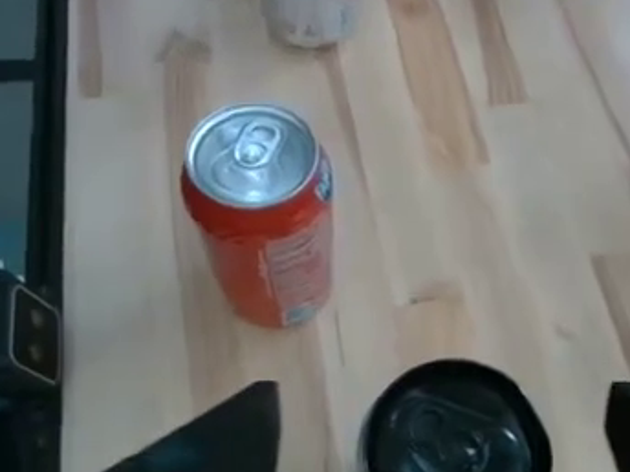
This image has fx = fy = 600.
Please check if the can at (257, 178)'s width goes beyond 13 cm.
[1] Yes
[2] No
2
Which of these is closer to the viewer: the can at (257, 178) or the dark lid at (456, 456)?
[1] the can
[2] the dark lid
2
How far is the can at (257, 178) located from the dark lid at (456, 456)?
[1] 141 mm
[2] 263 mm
1
